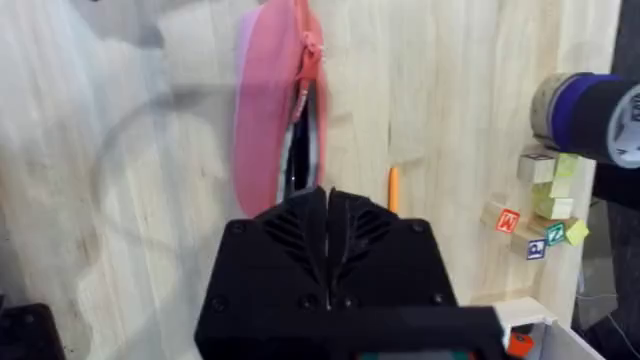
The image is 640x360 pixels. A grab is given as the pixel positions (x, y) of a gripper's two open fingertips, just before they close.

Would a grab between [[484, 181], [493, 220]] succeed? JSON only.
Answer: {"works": false, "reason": "finger_hits_object"}

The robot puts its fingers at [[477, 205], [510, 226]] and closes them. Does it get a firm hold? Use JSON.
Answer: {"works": true}

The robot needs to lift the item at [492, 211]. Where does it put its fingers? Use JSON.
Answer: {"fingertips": [[486, 235], [504, 192]]}

